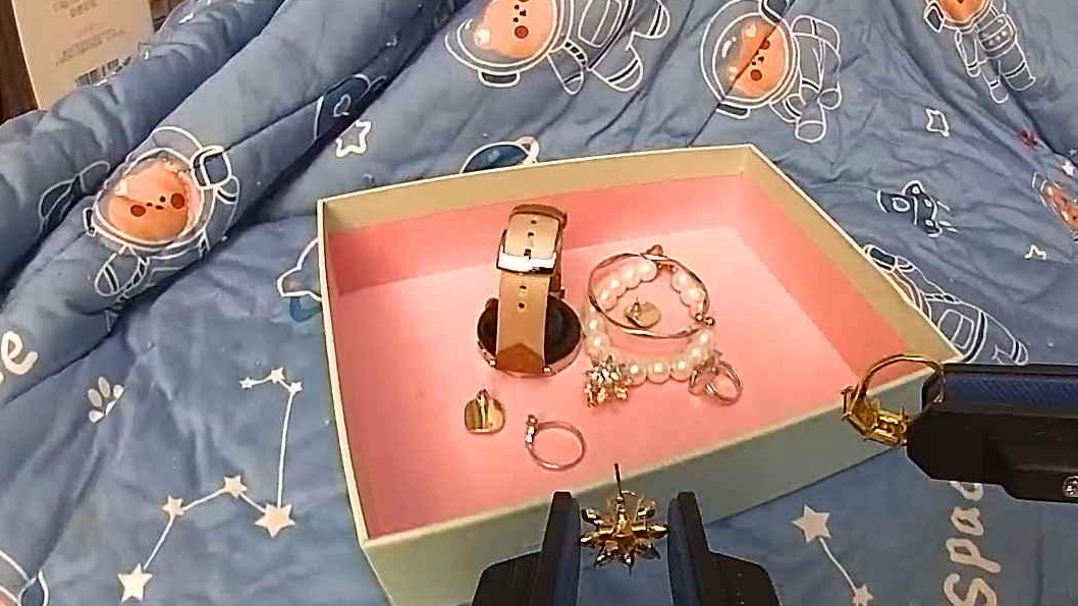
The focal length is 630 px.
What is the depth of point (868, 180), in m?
0.370
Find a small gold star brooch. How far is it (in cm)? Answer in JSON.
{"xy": [624, 535], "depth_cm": 11.9}
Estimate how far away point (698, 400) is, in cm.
23.1
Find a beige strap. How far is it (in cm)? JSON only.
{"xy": [528, 254], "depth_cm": 19.6}
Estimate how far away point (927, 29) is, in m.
0.368
